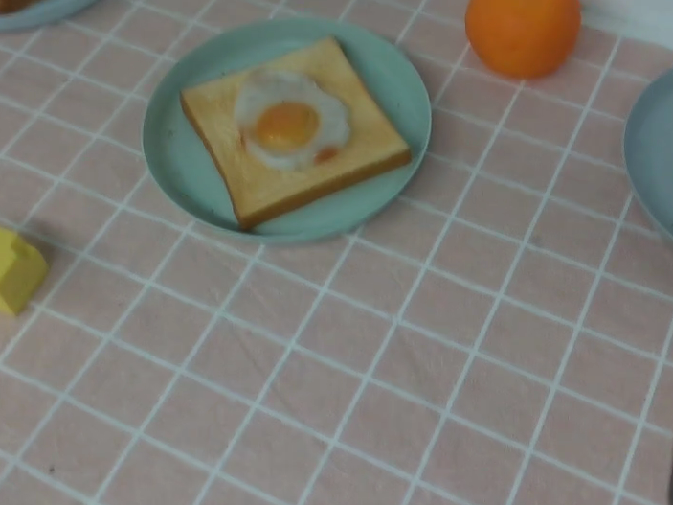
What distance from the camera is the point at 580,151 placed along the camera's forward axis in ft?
1.829

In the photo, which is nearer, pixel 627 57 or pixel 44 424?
pixel 44 424

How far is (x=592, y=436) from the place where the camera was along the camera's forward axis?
454mm

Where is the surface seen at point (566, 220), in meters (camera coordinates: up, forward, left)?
(0.020, 0.529, -0.142)

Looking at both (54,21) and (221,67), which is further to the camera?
(54,21)

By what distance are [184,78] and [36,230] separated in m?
0.141

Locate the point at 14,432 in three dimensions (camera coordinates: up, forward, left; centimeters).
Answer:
(-9.6, 48.2, 17.2)

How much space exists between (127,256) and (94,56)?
0.179 metres

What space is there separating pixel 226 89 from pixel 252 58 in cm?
4.6

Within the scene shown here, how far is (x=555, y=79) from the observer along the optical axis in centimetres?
59.3

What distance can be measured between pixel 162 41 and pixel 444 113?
0.215m

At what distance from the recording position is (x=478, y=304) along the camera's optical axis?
1.648 feet

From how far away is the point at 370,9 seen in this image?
64.3cm

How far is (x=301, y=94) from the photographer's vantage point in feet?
1.854

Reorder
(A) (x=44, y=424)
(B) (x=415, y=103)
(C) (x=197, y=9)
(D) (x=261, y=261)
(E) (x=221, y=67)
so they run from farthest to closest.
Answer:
(C) (x=197, y=9) → (E) (x=221, y=67) → (B) (x=415, y=103) → (D) (x=261, y=261) → (A) (x=44, y=424)

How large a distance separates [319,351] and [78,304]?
146mm

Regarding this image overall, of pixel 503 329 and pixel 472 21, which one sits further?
pixel 472 21

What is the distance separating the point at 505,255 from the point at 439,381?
0.093 m

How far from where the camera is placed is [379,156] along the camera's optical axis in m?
0.541

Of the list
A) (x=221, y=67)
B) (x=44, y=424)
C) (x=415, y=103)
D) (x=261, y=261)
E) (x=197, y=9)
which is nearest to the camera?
(x=44, y=424)

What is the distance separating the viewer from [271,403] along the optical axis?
47.9cm

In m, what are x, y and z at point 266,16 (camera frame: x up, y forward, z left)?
(0.175, 0.646, 0.052)

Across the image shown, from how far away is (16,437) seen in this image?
480 millimetres
